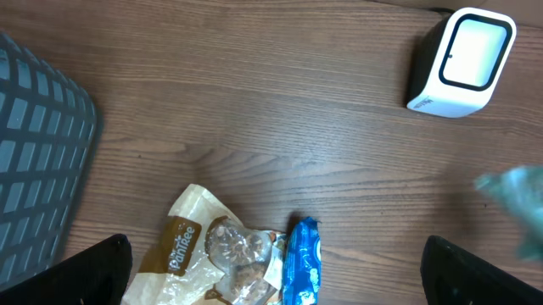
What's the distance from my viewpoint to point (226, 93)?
15.8 inches

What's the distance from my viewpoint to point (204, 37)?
15.9 inches

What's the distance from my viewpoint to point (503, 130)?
16.5 inches

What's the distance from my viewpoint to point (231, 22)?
16.0 inches

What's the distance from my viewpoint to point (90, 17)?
15.6 inches

